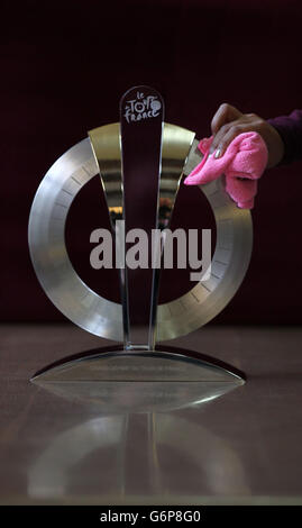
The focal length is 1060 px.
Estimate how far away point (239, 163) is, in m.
1.358
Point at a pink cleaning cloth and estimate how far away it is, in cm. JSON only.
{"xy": [234, 167], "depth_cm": 136.7}
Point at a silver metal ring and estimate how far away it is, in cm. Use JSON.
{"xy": [107, 309], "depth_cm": 147.4}
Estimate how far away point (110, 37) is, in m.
1.873
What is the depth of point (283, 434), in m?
1.268
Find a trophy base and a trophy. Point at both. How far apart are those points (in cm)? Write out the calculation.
Trophy base: at (138, 367), depth: about 144.6 cm
Trophy: at (137, 209), depth: about 142.0 cm
Difference across the image: about 21.5 cm
Depth difference = 144.6 - 142.0 = 2.6 cm
Total distance = sqrt(difference across the image^2 + depth difference^2) = sqrt(21.5^2 + 2.6^2) = 21.7 cm
